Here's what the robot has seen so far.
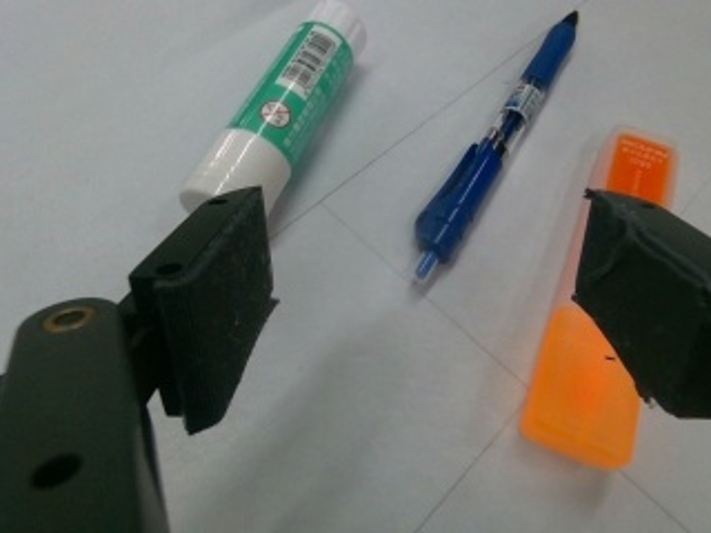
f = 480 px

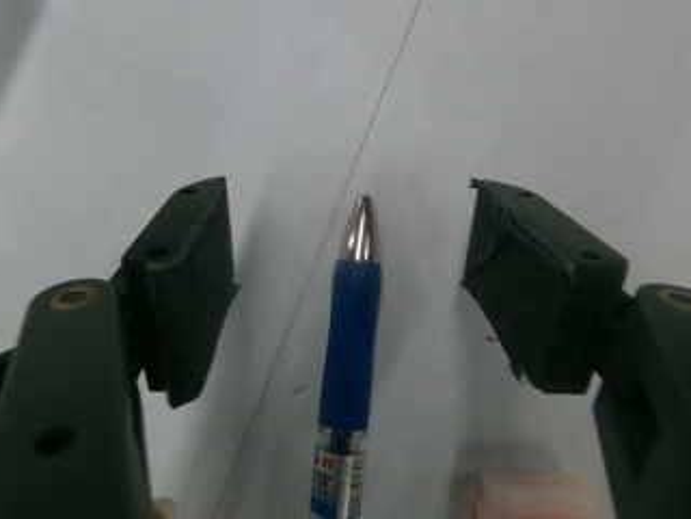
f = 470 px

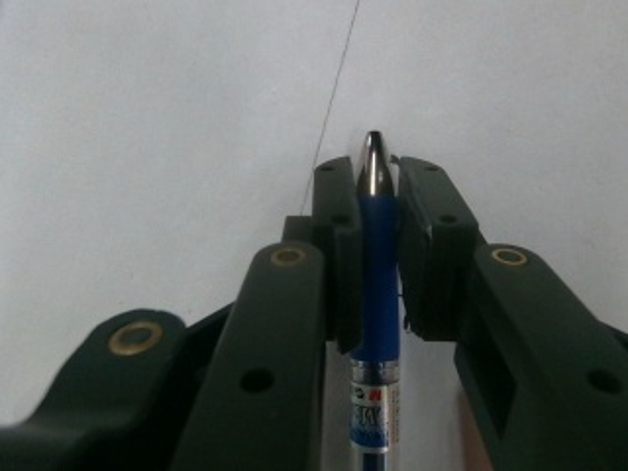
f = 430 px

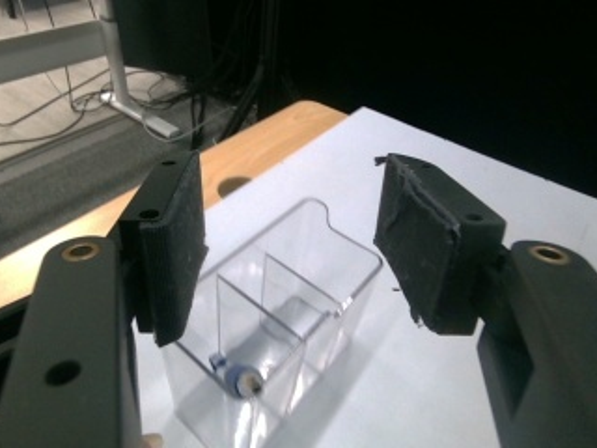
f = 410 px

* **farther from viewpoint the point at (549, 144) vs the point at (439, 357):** The point at (549, 144).
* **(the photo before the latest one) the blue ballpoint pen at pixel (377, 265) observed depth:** 3.9 inches.
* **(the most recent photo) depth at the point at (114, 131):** 67.8 inches.
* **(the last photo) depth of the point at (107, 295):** 2.4 inches.
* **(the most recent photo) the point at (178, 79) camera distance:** 86.8 inches.
